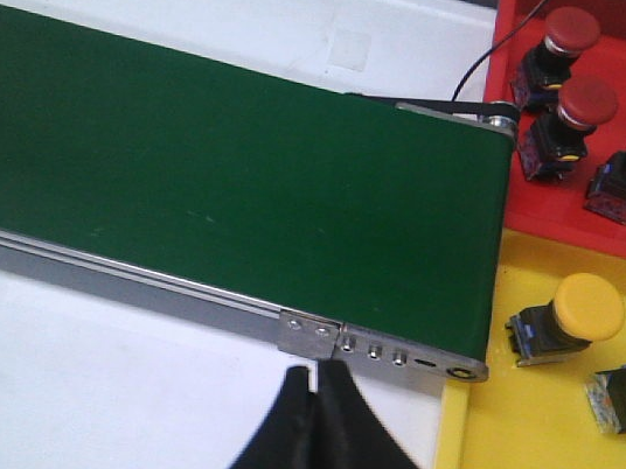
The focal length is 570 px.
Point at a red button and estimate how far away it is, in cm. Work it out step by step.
Location: (574, 30)
Opposite edges: (545, 29), (599, 29)
Apparent size = 599 − 545 = 54 px
Real size ≈ 3.6 cm
Distance = focal length × real size ÷ apparent size = 570 × 3.6 ÷ 54 = 38.0 cm
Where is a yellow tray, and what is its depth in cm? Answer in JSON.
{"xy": [531, 466], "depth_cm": 34.4}
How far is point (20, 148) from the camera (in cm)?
33.0
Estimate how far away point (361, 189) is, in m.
0.34
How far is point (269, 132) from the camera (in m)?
0.35
